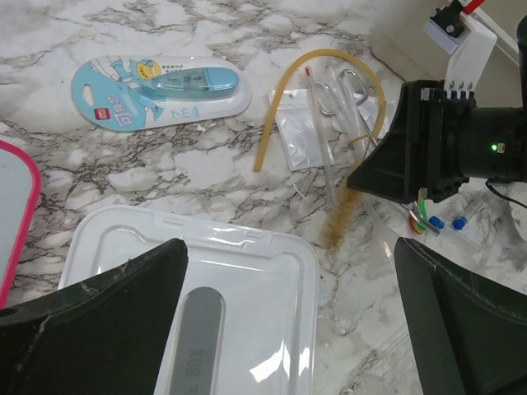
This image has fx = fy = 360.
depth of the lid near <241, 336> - 30.6 cm.
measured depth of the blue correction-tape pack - 34.1 cm.
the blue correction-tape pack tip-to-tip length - 16.8 cm.
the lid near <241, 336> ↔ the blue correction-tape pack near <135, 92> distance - 24.9 cm.
